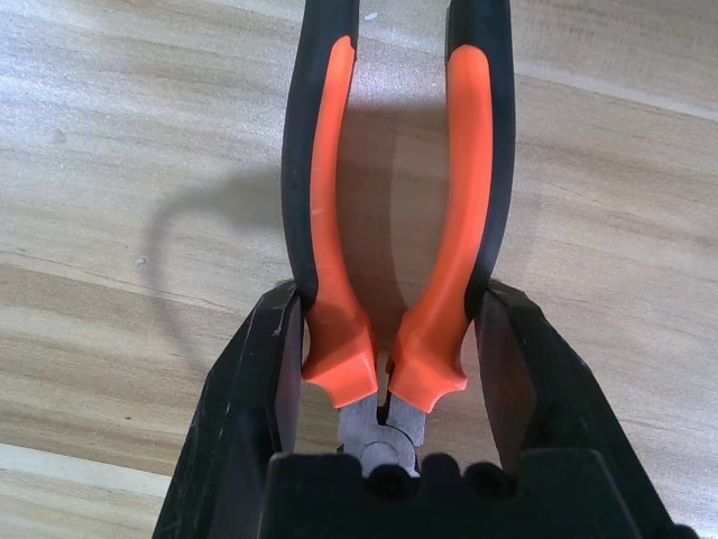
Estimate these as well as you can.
Which of the point at (228, 413) or the point at (37, 192) is the shorter distance from the camera? point at (228, 413)
Can you see whether the pliers at (469, 191) or the point at (24, 309) is farther from the camera? point at (24, 309)
What's the distance from my viewpoint to the point at (367, 409)? (Unit: centimeters) Just the number. 11.2
For the point at (666, 128) and the point at (546, 520), which is farther from the camera? point at (666, 128)
Let me know the depth of the point at (288, 72). (Unit: centimeters) Just the number. 11.2
